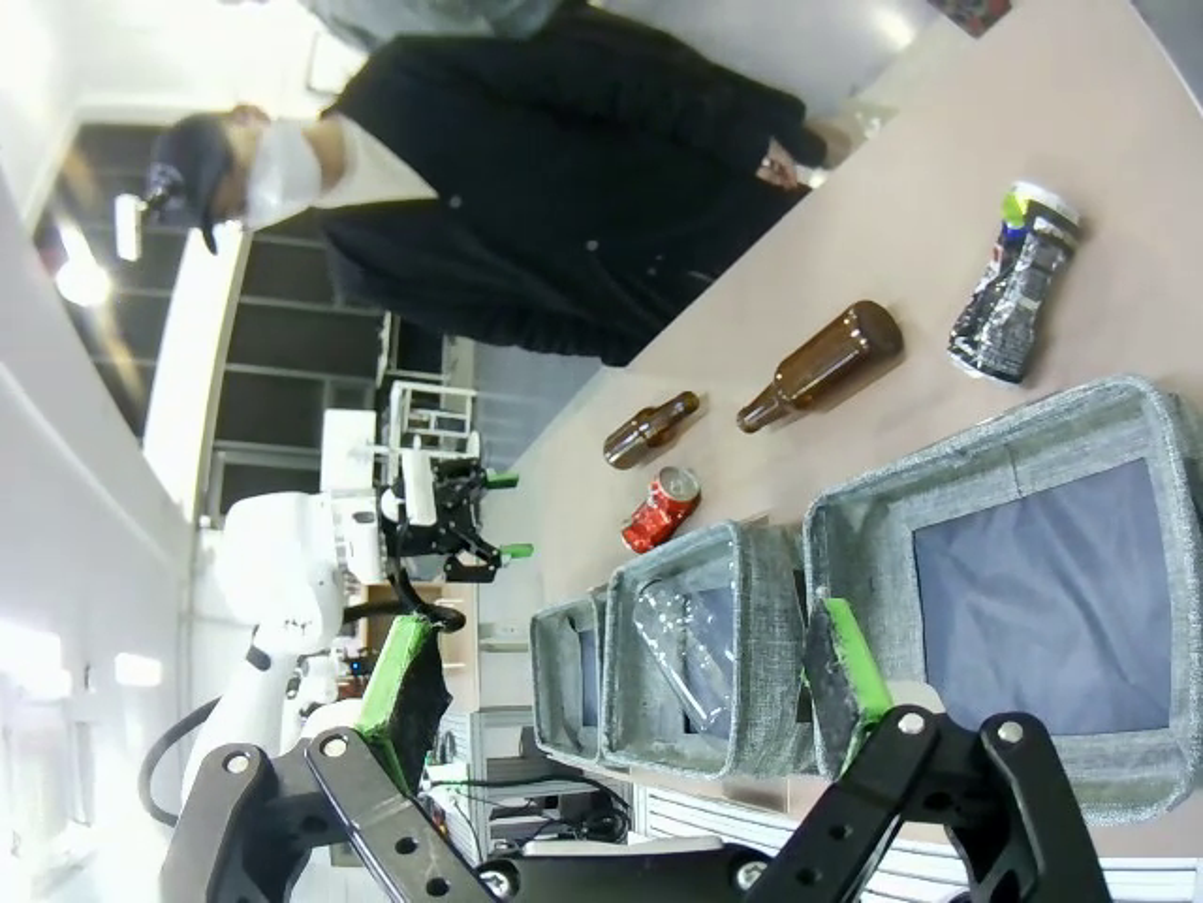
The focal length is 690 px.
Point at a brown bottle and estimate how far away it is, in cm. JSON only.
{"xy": [861, 337], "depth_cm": 50.0}
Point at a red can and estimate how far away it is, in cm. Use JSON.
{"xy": [673, 493], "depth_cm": 78.5}
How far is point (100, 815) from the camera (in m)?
2.23
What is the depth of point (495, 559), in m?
0.74
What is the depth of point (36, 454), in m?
2.19
